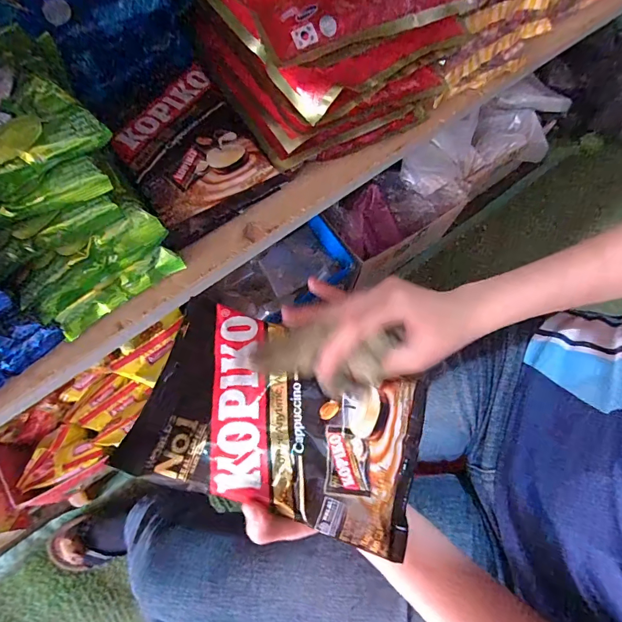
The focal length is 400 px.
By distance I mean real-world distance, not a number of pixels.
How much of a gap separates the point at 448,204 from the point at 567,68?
0.604m

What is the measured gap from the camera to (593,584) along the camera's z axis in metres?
0.274

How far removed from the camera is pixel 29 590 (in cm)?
76.3

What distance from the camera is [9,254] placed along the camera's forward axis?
0.319 metres

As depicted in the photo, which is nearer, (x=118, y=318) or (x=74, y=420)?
(x=118, y=318)

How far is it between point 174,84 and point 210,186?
142 mm

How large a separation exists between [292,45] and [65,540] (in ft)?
2.904

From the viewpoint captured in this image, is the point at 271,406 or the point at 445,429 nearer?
the point at 271,406

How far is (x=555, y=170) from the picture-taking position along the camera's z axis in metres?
1.070

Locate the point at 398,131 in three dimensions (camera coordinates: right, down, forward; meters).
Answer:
(0.102, -0.209, 0.467)

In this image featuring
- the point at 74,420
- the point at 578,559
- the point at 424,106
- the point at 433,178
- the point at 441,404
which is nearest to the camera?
the point at 578,559

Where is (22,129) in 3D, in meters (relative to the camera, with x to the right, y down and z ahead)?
(-0.215, -0.135, 0.300)

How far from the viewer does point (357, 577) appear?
35.1 centimetres

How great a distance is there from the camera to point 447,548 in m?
0.299

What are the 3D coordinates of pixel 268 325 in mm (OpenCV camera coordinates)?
(-33, 11, 317)

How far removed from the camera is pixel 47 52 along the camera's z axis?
38.9 cm

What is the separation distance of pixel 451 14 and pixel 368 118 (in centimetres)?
11.3

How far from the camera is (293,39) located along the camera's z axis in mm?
305

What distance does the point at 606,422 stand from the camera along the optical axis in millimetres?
283

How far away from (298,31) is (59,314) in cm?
31.1

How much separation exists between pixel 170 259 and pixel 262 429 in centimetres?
19.8

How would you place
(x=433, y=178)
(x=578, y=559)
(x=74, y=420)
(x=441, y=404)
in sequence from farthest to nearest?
(x=433, y=178)
(x=74, y=420)
(x=441, y=404)
(x=578, y=559)
